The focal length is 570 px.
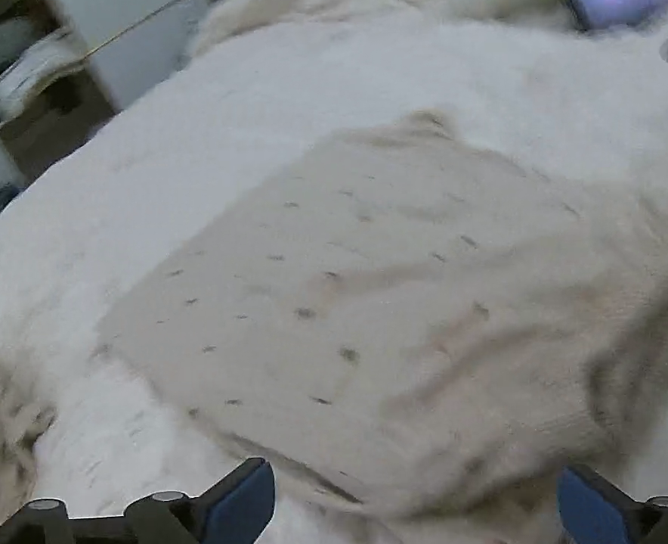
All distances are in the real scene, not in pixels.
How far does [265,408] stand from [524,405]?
0.14 metres

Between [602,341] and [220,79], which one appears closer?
[602,341]

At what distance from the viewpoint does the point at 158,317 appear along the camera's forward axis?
1.474ft

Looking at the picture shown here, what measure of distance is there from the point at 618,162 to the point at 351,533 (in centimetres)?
30.6

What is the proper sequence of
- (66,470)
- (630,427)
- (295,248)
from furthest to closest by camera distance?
(295,248) → (66,470) → (630,427)

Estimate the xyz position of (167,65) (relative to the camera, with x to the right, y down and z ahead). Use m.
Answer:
(-0.674, -0.822, 2.106)

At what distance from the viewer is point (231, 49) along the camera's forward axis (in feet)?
4.26

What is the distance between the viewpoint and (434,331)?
0.984ft

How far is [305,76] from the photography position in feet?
2.77

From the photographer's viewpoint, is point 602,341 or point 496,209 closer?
point 602,341

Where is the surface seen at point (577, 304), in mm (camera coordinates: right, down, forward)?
(122, 15, 269)

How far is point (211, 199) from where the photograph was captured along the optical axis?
0.61 m

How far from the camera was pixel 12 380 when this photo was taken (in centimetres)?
48.6

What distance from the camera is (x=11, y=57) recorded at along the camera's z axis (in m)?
1.86

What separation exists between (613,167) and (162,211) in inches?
19.17

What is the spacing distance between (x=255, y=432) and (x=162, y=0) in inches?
86.40

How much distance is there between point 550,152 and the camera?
0.41 m

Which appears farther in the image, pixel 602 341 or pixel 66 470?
pixel 66 470

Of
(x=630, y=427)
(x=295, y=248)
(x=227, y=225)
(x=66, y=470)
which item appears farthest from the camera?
(x=227, y=225)

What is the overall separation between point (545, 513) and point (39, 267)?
736 millimetres

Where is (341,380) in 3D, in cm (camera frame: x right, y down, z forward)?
(0.4, 5.7, 30.0)

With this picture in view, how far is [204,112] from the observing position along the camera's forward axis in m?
0.95

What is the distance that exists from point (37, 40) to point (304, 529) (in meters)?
2.29
